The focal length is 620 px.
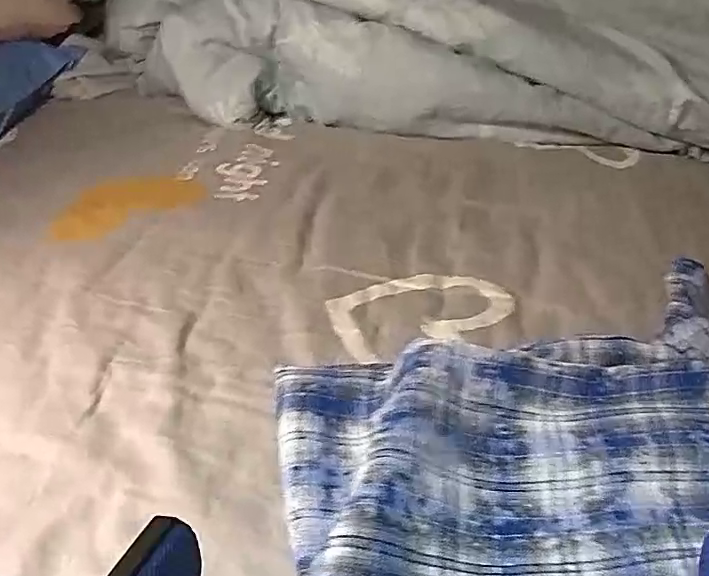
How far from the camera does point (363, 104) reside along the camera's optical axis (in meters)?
0.606

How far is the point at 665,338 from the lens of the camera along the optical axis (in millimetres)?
332

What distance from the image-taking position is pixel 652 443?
0.260m

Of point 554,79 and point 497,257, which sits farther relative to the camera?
point 554,79

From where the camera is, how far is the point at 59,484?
0.858 ft

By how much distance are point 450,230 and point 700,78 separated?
0.350 m

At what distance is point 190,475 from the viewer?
271 mm

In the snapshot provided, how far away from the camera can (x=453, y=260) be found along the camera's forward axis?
0.445 meters

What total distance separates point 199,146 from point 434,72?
0.241 metres

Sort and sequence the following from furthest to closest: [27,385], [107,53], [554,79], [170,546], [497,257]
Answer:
[107,53]
[554,79]
[497,257]
[27,385]
[170,546]

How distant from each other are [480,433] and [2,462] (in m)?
0.241

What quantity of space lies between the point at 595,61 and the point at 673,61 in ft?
0.320

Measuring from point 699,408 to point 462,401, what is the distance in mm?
126

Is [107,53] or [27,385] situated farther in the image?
[107,53]

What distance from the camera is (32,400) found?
30.7 cm

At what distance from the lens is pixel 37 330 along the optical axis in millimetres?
359

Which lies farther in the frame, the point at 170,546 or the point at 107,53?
the point at 107,53

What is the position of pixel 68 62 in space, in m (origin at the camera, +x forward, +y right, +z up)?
(0.742, -0.400, 0.313)

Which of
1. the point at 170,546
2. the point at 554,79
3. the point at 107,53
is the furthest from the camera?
the point at 107,53

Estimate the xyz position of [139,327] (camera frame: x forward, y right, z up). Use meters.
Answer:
(0.363, -0.133, -0.022)

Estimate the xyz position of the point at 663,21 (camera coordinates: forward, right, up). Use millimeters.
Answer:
(592, 338, 316)

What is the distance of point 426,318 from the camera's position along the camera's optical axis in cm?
38.9

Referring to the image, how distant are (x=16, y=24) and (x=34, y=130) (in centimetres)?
16.2
